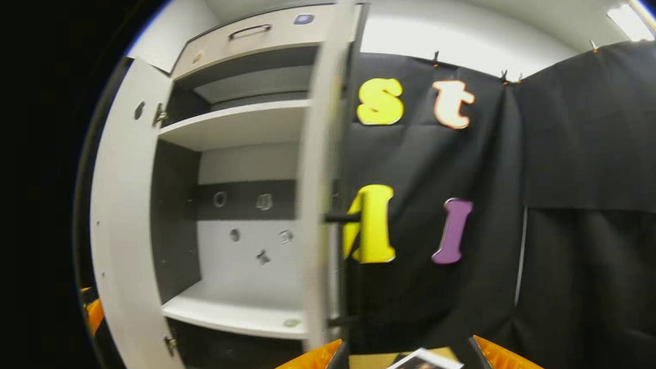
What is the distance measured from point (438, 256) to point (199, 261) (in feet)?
2.920

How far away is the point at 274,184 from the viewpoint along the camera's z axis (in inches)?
26.83

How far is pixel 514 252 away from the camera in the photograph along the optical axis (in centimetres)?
87.8

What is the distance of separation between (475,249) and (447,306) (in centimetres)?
31.3

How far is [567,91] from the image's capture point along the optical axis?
2.040 ft

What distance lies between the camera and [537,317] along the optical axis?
2.125 feet

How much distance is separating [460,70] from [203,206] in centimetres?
123.8

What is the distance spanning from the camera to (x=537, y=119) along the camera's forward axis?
2.699 feet

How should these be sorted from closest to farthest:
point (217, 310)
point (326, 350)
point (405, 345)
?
1. point (326, 350)
2. point (217, 310)
3. point (405, 345)

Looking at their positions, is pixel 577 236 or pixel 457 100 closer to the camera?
pixel 577 236

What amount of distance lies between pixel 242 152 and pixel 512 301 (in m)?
1.264

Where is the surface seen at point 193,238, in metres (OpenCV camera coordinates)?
(-0.417, 0.139, 0.680)

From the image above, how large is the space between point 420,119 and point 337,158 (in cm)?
75.2

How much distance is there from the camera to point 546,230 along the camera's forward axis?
0.733 meters

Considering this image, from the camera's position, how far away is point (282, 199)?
2.218 ft

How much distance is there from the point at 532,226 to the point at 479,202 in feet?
0.856

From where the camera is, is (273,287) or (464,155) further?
(464,155)

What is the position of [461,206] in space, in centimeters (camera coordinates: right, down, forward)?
(52.9, 8.5, 95.3)

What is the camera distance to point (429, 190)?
0.976 meters

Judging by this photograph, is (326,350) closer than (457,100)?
Yes

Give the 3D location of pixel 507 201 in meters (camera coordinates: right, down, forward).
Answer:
(0.752, 0.042, 0.925)

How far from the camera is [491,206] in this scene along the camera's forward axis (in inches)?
37.06

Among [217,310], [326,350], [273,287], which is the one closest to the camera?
[326,350]
